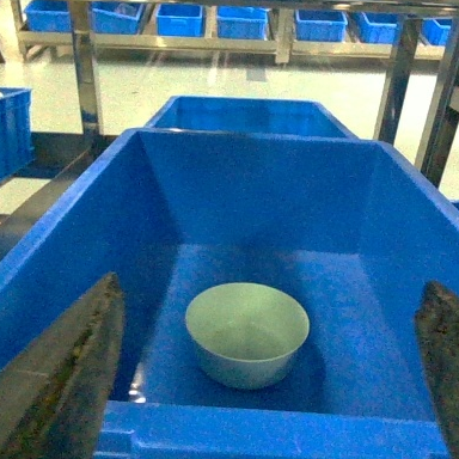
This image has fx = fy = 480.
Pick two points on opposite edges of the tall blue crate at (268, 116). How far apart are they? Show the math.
Actual size ≈ 33.3 cm
Edges: (157, 111), (338, 120)
Size in the image = √((338 - 157)² + (120 - 111)²) = 181 px
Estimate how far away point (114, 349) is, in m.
0.095
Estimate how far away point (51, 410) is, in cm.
6.8
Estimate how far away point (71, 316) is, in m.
0.083
